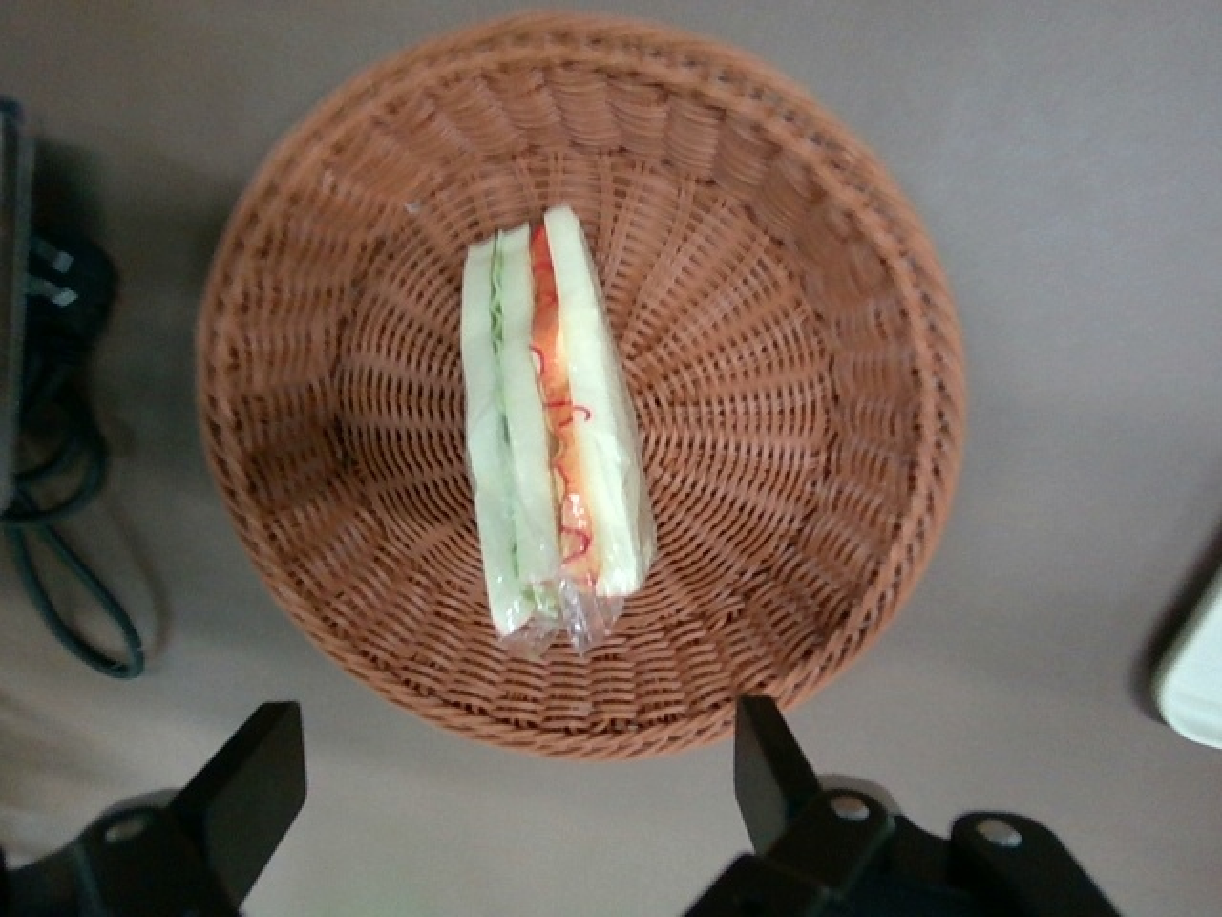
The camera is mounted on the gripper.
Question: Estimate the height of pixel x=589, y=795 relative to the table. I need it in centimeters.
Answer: approximately 0.0 cm

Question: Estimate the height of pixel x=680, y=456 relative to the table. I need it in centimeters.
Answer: approximately 1.5 cm

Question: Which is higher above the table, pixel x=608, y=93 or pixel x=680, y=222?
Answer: pixel x=608, y=93

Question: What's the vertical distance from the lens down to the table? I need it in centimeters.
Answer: approximately 32.1 cm

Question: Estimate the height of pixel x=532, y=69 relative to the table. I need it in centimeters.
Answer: approximately 4.8 cm

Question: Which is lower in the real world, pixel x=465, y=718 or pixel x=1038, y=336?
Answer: pixel x=1038, y=336

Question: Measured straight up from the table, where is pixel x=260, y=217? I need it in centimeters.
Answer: approximately 5.6 cm

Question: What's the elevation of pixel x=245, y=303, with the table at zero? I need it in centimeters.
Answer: approximately 5.0 cm

